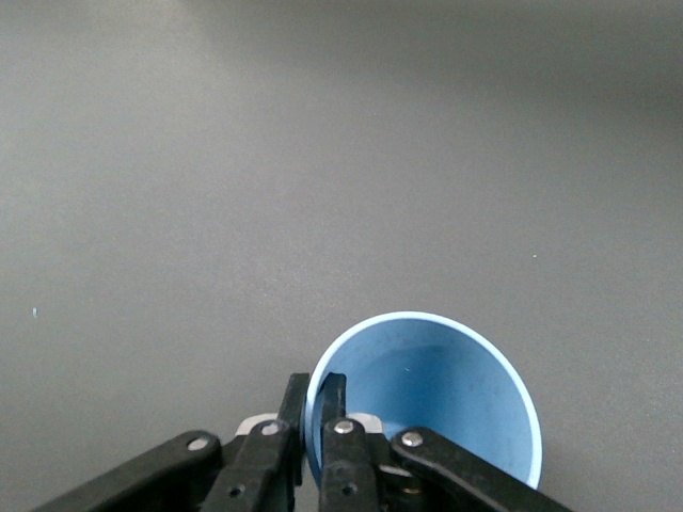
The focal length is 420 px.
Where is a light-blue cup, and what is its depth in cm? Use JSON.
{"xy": [418, 368], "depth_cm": 17.5}
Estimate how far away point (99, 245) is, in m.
0.333
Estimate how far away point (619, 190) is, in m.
0.265
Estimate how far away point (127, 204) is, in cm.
34.5
